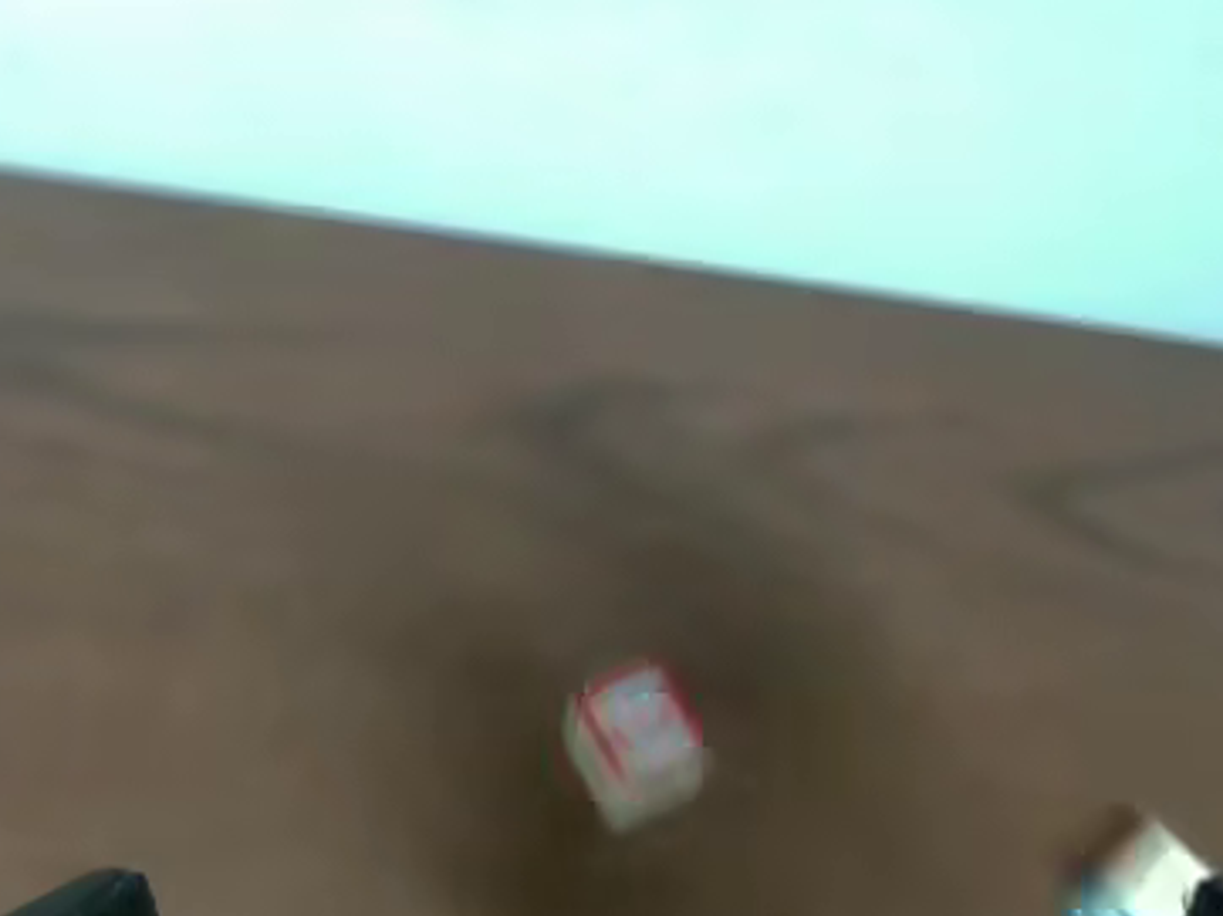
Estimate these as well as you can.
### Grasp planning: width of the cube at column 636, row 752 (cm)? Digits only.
3.8

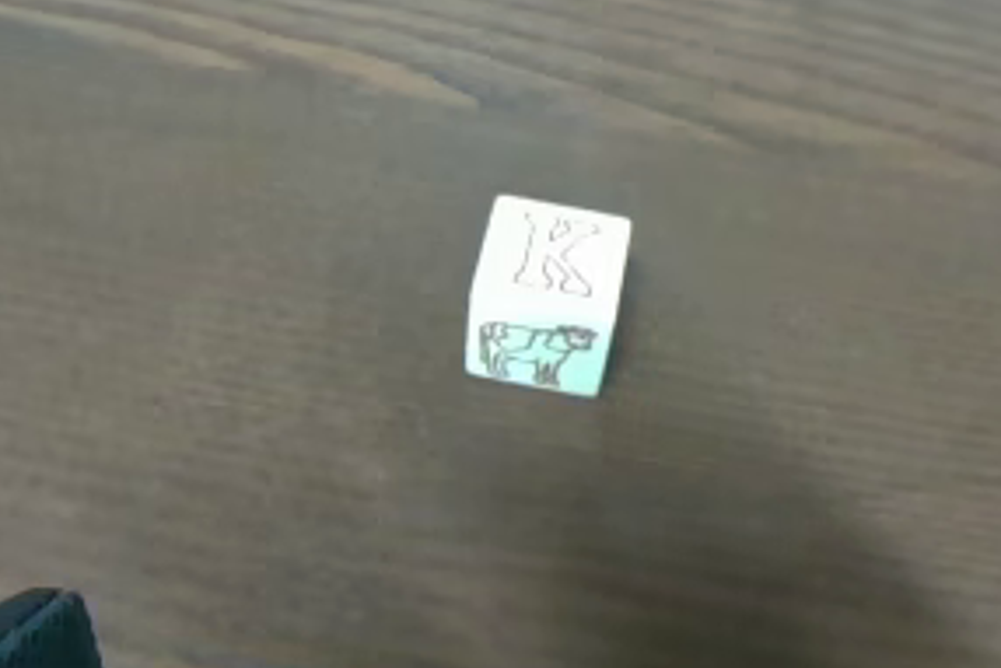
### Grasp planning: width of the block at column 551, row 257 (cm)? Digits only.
3.0

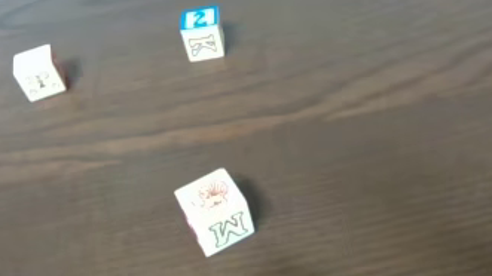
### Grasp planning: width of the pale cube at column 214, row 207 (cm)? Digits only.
3.2

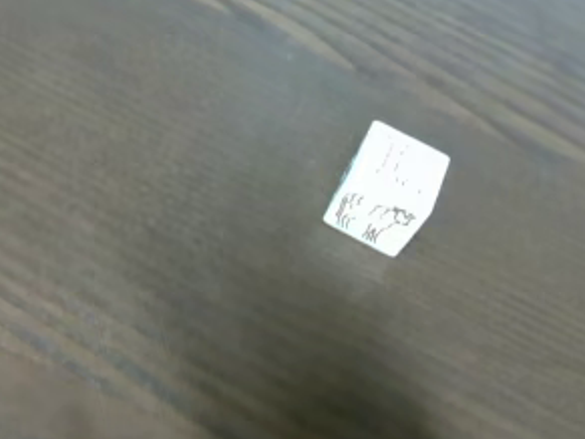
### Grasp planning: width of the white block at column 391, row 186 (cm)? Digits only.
3.1

